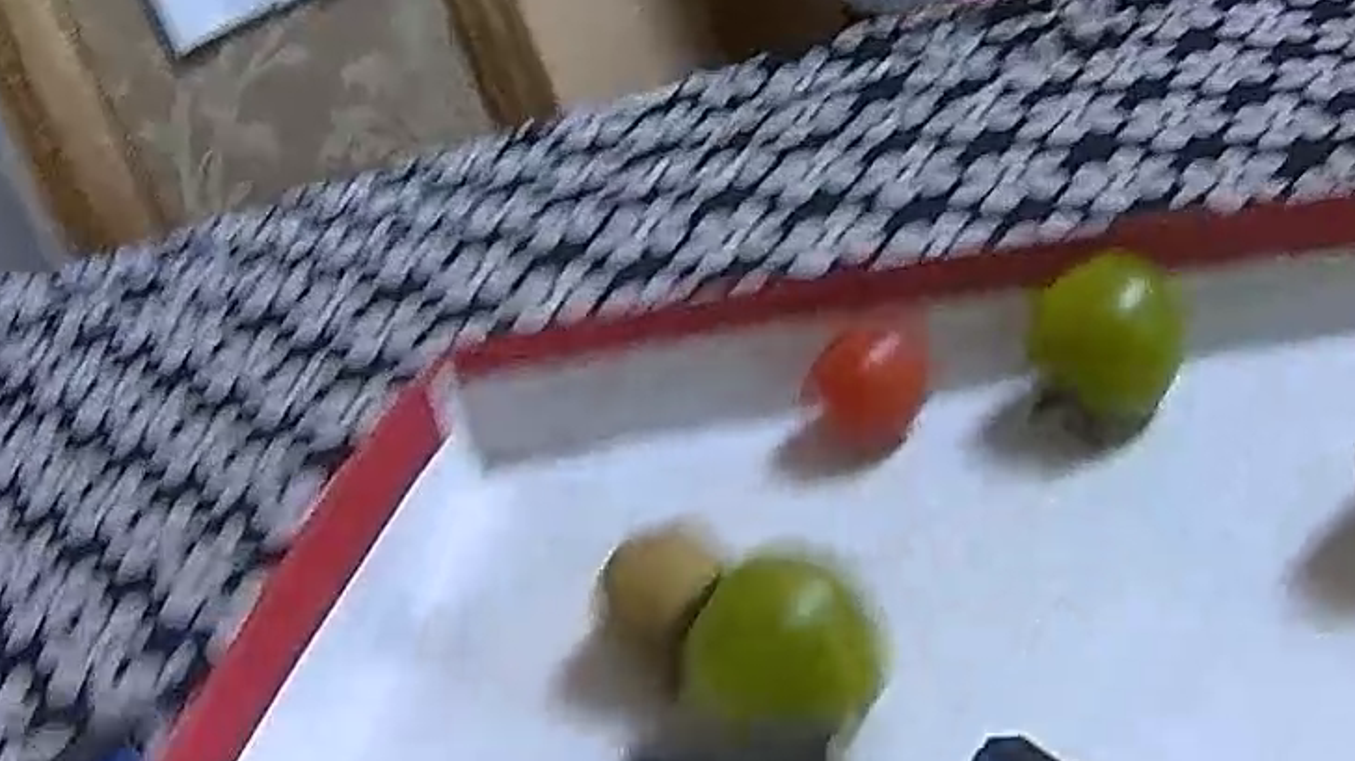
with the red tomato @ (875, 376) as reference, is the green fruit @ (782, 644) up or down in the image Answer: down
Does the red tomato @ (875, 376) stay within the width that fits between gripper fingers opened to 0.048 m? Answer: Yes
